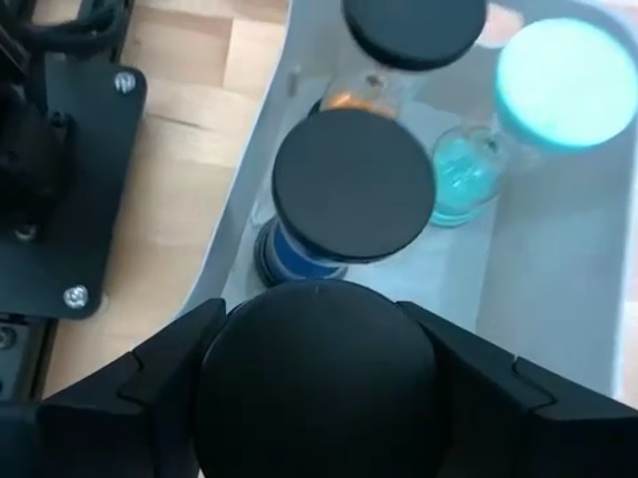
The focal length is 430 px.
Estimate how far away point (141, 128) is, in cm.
23.3
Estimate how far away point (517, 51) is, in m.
0.14
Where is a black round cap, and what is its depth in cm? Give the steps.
Pixel: (415, 33)
Endpoints: (352, 35), (479, 35)
Size in pixels = 479 - 352 = 127 px
Real size ≈ 4.0 cm
Depth = focal length * real size / size in pixels = 430 * 4.0 / 127 = 13.5 cm
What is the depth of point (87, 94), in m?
0.21
